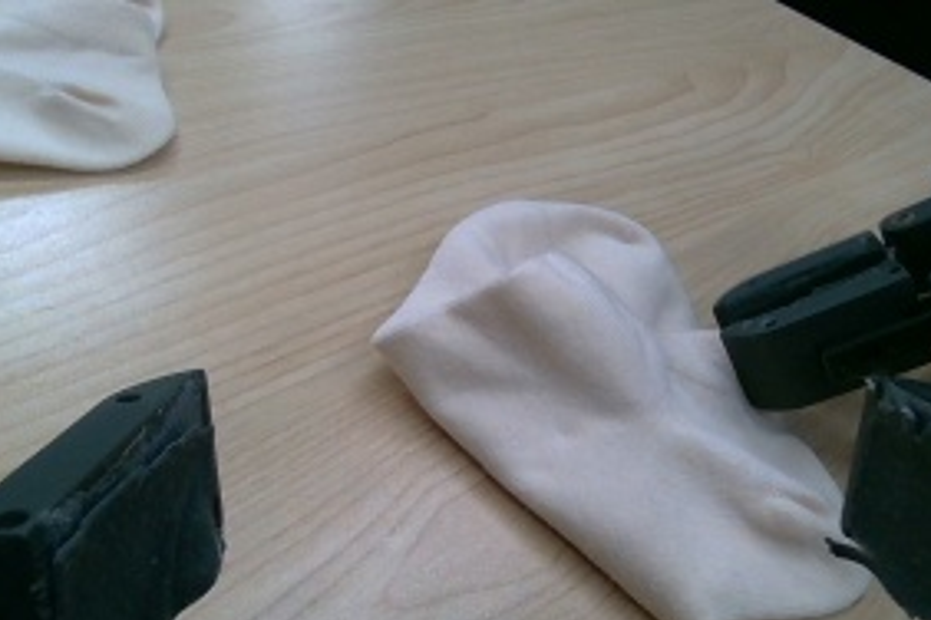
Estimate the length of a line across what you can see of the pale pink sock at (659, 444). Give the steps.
Real span ≈ 11.7 cm
Endpoints: (448, 234), (827, 611)
Span in the image = √((827 − 448)² + (611 − 234)²) = 535 px
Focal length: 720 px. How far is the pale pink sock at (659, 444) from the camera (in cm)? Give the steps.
Depth = focal length × real span ÷ span in the image = 720 × 11.7 ÷ 535 = 15.7 cm
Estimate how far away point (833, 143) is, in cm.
32.6
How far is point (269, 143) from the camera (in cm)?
21.5
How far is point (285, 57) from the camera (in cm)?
25.4
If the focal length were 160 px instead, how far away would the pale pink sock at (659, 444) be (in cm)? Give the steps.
Depth = focal length × real span ÷ span in the image = 160 × 11.7 ÷ 535 = 3.5 cm
